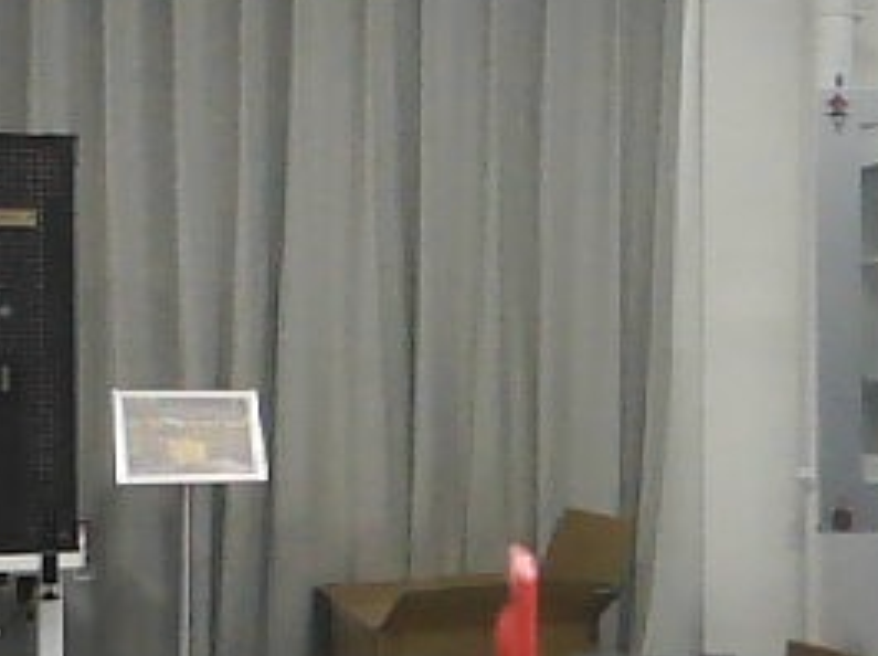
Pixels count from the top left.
[request] Seen through the back of a slide of this image, which side holds the framed sign, left or right? Format: JSON
[reply] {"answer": "right"}
[request] Would a person facing the camera need to reach to their left to get the framed sign? Format: JSON
[reply] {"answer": "no"}
